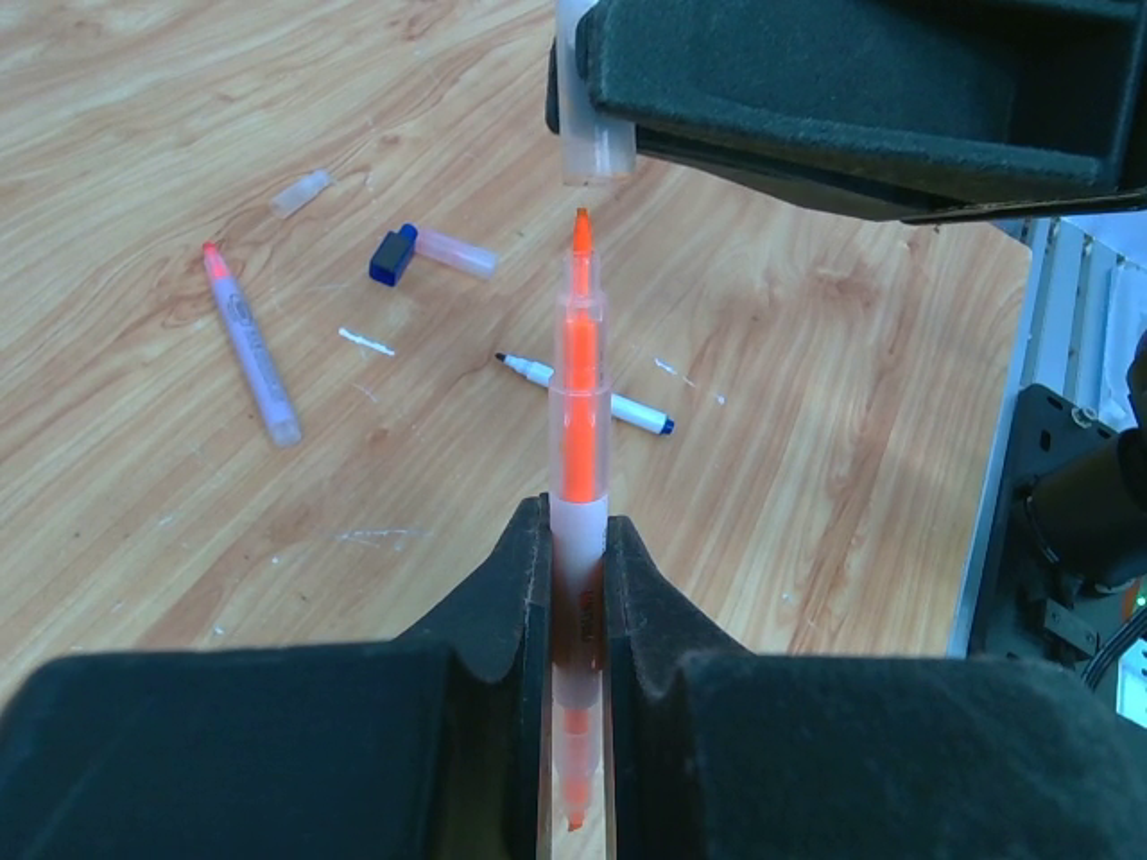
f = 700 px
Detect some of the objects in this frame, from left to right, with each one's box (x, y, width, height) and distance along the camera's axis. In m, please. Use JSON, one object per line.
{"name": "pink highlighter", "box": [203, 242, 100, 206], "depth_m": 0.270}
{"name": "clear plastic cap", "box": [271, 170, 61, 49], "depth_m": 0.331}
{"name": "dark blue eraser", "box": [369, 224, 49, 63], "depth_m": 0.320}
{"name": "clear plastic cap", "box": [416, 228, 82, 52], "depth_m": 0.338}
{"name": "clear plastic cap", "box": [548, 253, 63, 250], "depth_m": 0.103}
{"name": "clear plastic cap", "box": [556, 0, 80, 185], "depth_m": 0.090}

